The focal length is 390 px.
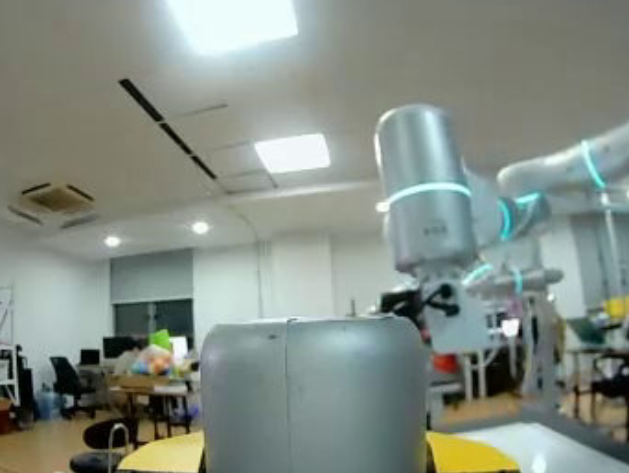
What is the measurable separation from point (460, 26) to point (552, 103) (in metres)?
1.321

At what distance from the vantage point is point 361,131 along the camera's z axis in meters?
3.214

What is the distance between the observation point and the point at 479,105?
283.6 centimetres

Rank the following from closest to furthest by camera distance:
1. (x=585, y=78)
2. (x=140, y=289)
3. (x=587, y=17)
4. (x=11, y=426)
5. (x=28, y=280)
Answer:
1. (x=587, y=17)
2. (x=585, y=78)
3. (x=11, y=426)
4. (x=28, y=280)
5. (x=140, y=289)

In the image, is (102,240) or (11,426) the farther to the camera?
(102,240)

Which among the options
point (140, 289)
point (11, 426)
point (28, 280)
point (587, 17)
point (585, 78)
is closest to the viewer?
point (587, 17)

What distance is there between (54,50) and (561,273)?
322.2 centimetres

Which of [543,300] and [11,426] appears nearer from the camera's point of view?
[543,300]

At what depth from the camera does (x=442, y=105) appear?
112.74 inches

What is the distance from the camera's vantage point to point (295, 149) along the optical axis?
344.6 cm

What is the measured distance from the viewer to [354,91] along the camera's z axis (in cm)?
266.2

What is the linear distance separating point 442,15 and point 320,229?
3.685m

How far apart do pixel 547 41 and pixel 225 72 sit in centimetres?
213.1

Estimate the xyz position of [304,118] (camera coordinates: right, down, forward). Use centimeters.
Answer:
(-8.2, -93.2, 298.6)

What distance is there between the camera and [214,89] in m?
2.481

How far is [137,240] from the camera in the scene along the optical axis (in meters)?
4.964

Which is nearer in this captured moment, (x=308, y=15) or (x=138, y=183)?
(x=308, y=15)

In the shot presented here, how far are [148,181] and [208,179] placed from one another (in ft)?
2.055

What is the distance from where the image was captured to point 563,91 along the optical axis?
2.507m

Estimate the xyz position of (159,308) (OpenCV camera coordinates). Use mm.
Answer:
(-2222, 990, 5183)

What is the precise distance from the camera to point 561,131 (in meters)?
3.095

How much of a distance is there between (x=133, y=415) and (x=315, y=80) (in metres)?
2.411

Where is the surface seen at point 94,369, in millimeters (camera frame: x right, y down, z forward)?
(-3098, 1784, 4602)
